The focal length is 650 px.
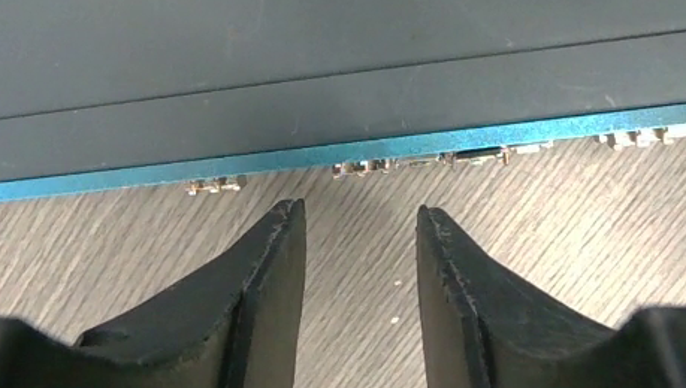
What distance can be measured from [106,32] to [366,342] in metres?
0.12

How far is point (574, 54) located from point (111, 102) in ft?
0.35

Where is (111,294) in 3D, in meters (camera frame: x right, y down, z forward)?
(-0.073, 0.031, 0.209)

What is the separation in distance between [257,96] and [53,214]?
0.319ft

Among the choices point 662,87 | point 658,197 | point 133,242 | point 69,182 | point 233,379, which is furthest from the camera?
point 133,242

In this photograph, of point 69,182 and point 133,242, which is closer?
point 69,182

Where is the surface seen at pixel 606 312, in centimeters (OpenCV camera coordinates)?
(7.7, 3.4, 18.8)

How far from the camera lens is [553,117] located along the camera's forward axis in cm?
14.1

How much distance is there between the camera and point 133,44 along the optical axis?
152mm

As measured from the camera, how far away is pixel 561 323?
0.257ft

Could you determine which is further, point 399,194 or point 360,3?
point 399,194

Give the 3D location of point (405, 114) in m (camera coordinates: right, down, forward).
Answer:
(0.014, -0.018, 0.145)

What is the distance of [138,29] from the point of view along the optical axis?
151mm

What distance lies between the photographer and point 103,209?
0.20 meters

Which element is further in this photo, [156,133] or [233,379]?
[156,133]

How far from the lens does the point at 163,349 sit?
0.219ft

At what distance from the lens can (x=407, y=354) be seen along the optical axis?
0.652ft

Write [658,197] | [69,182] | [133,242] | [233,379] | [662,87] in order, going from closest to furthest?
1. [233,379]
2. [662,87]
3. [69,182]
4. [658,197]
5. [133,242]

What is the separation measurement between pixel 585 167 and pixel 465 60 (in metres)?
0.06

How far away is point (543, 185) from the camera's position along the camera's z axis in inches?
7.27

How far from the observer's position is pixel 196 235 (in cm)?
20.2

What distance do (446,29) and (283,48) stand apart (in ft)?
0.12

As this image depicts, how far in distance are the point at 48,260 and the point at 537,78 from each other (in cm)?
16.1
